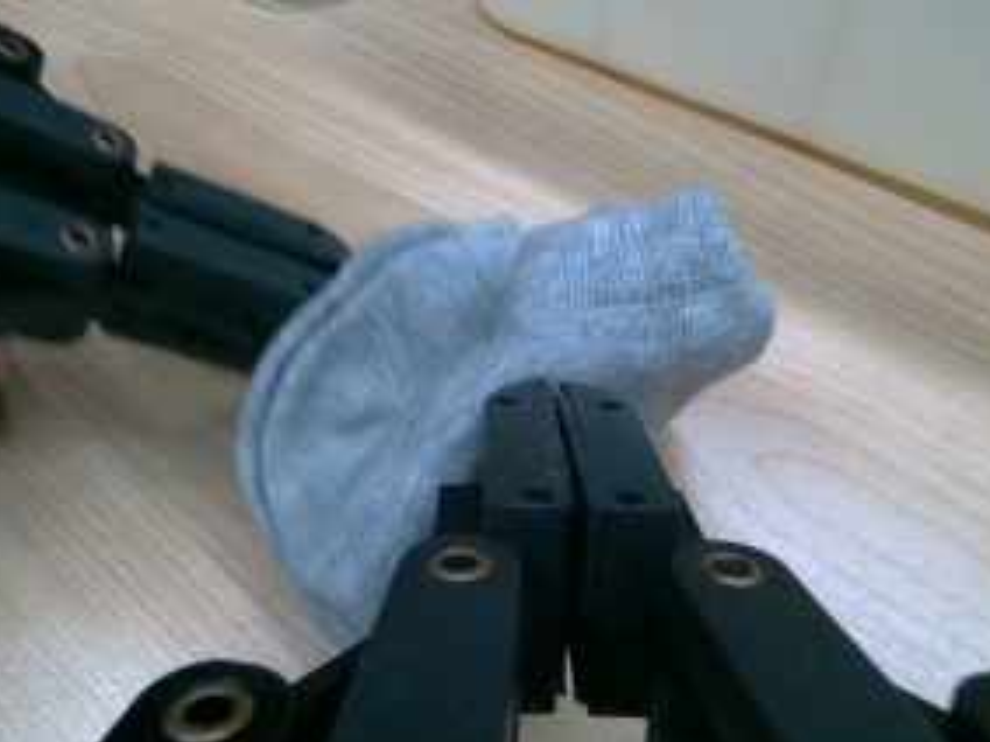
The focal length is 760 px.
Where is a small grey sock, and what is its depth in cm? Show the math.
Pixel: (617, 302)
Opposite edges: (257, 516), (714, 193)
Size in pixels = sqrt((714 - 257)^2 + (516 - 193)^2) = 560 px
Physical size: about 7.5 cm
Depth = focal length * physical size / size in pixels = 760 * 7.5 / 560 = 10.2 cm
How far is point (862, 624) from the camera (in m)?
0.128
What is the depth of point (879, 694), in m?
0.051
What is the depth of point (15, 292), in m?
0.100
